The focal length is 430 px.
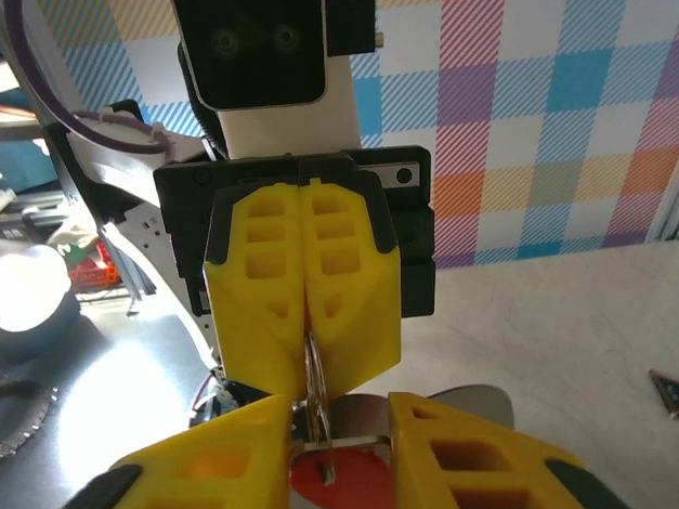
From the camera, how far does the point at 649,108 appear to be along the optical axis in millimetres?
694

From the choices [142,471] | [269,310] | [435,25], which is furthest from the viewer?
[435,25]

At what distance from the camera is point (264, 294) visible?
9.9 centimetres

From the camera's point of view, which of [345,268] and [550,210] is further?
[550,210]

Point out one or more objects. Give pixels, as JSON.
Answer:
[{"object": "keyring", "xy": [314, 376]}, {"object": "smooth red plastic tag", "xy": [344, 485]}]

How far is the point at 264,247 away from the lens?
11.1 centimetres

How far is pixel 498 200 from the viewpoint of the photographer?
771 mm

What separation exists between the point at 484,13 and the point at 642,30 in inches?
9.56

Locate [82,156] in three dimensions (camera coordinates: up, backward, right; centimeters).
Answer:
(9.2, -39.3, -24.0)

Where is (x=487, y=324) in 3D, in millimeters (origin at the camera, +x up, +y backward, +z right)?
(-110, -668, 233)

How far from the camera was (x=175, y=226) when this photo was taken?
152mm

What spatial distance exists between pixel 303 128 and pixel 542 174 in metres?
0.699

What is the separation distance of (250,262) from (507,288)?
2.274ft

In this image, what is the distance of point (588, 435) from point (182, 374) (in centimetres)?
55.9

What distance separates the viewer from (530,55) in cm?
62.5

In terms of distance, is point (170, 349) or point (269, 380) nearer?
point (269, 380)

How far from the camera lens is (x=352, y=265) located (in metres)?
0.111

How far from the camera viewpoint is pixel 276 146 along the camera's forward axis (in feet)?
0.544
